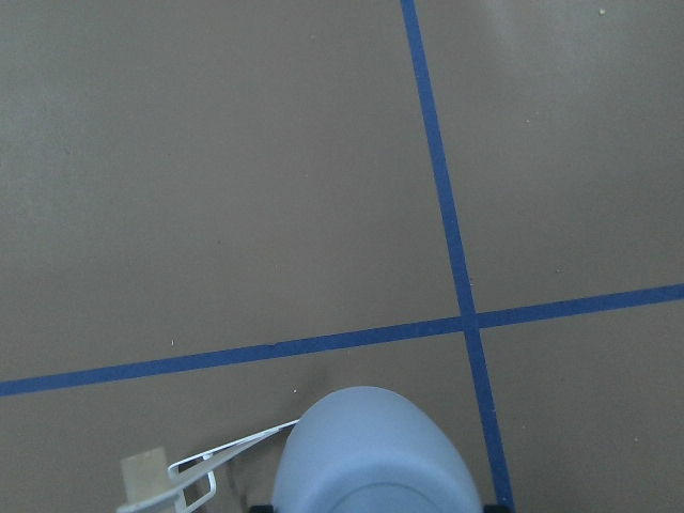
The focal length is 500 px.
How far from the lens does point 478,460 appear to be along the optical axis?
30.9cm

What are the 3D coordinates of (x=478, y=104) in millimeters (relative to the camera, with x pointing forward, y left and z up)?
(357, -98, 111)

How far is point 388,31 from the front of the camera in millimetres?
376

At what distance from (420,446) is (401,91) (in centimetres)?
27.2

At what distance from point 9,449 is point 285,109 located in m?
0.308

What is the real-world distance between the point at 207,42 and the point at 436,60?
178 millimetres

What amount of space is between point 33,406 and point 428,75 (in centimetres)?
36.7

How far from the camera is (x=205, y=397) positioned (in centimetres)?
33.3

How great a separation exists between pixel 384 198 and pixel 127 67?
0.758 ft

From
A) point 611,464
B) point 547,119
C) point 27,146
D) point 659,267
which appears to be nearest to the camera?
point 611,464

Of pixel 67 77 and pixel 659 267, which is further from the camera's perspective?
pixel 67 77

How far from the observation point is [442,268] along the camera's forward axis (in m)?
0.335

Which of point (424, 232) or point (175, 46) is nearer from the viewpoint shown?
point (424, 232)

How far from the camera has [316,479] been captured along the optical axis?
0.500 feet

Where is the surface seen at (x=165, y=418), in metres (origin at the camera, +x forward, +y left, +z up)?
(0.333, 0.119, -0.107)

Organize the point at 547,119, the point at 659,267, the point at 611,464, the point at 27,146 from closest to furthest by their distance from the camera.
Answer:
the point at 611,464 < the point at 659,267 < the point at 547,119 < the point at 27,146

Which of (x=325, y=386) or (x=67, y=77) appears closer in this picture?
(x=325, y=386)

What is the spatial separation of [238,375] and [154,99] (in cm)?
22.1

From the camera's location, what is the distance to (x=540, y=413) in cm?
31.1

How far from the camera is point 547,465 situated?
304mm

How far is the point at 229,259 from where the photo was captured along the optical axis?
1.154ft

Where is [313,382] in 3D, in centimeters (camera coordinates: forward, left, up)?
(32.8, 1.9, -8.2)

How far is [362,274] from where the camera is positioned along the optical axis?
0.340m
